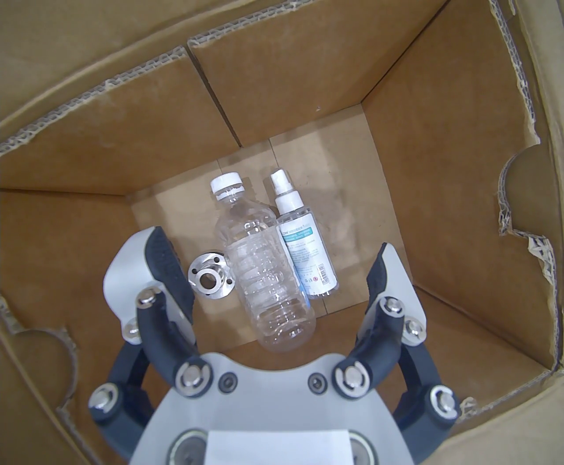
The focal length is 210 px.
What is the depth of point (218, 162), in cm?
23.0
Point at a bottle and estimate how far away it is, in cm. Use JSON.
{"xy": [296, 222], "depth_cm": 19.6}
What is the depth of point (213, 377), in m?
0.061
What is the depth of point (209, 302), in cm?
24.7
